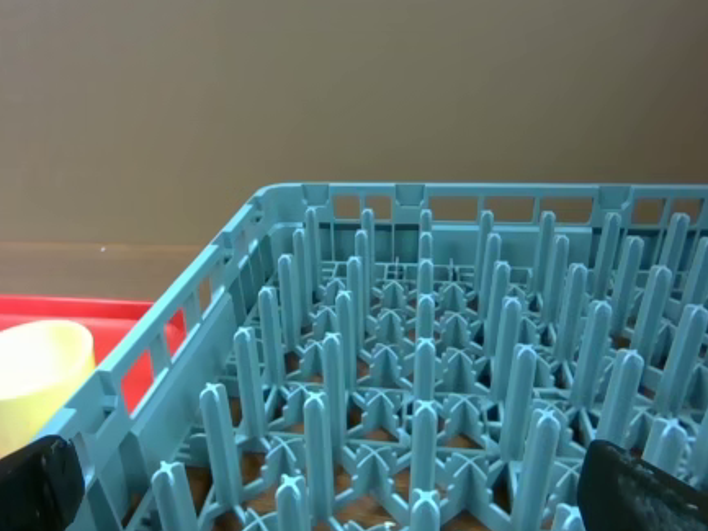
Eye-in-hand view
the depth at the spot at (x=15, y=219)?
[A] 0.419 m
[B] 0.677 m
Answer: [B] 0.677 m
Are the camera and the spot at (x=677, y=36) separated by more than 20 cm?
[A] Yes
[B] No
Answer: [A] Yes
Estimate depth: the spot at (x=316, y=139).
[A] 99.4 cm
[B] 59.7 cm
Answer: [B] 59.7 cm
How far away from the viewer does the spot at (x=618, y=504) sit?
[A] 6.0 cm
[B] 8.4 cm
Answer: [B] 8.4 cm
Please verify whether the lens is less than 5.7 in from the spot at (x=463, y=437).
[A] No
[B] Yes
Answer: [A] No
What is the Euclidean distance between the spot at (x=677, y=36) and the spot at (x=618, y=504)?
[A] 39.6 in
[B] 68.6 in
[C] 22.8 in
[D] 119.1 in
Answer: [C] 22.8 in
